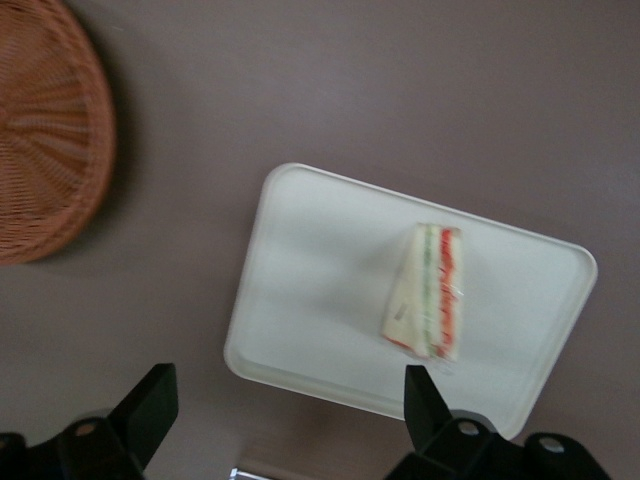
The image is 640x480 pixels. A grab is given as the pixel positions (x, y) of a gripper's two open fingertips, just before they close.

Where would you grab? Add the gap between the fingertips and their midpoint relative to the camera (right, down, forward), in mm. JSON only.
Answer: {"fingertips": [[395, 306], [466, 294]], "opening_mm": 79, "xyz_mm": [121, 62, 433]}

